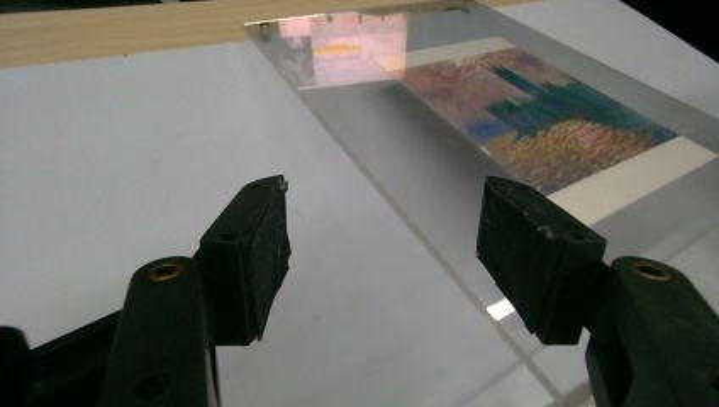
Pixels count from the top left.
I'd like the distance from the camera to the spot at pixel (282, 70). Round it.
Roughly 28 cm.

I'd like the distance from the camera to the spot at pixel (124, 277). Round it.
Roughly 17 cm.

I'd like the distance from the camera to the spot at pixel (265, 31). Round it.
Roughly 31 cm.

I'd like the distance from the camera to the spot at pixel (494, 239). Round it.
Roughly 10 cm.

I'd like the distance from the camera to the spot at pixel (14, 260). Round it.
Roughly 17 cm.

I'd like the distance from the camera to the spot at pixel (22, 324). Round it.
Roughly 15 cm.

